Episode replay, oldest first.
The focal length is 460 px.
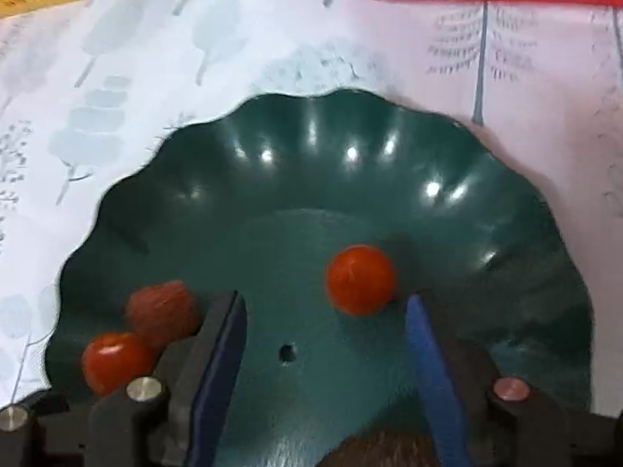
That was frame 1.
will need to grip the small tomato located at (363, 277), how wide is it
3 centimeters.

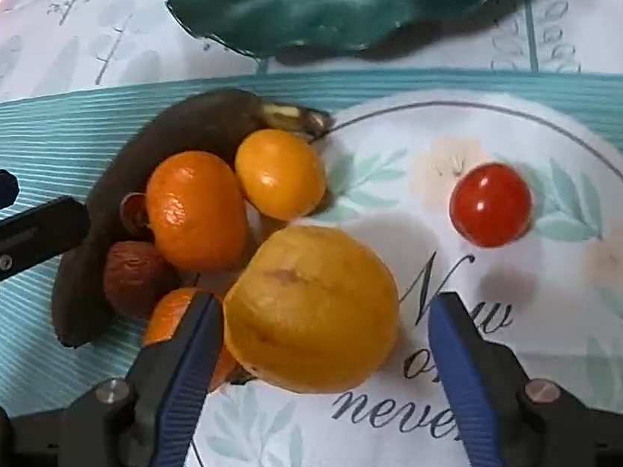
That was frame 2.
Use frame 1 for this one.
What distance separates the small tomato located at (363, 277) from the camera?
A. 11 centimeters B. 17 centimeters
B.

